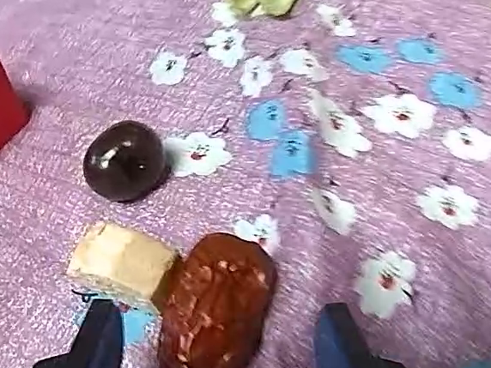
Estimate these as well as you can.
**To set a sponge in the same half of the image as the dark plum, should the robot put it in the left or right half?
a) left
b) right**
a

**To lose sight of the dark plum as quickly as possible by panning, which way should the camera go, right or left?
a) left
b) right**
b

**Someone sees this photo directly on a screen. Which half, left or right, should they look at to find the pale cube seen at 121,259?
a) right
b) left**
b

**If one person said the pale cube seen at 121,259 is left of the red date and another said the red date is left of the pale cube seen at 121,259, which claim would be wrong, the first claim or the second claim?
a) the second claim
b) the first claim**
a

